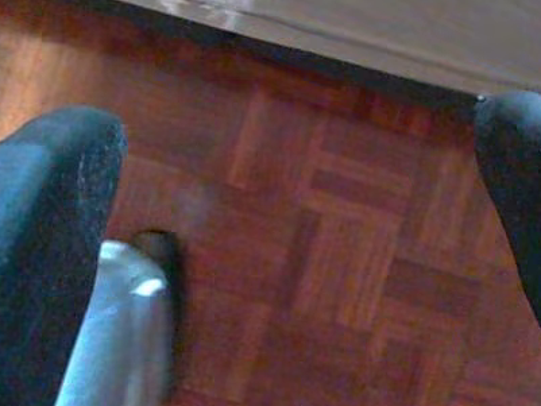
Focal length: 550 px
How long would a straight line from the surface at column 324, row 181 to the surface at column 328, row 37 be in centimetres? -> 25.1 centimeters.
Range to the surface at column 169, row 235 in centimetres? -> 68.9 centimeters.
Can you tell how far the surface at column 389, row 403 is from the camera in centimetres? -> 72.4 centimeters.
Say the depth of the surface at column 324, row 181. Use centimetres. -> 69.7 centimeters.
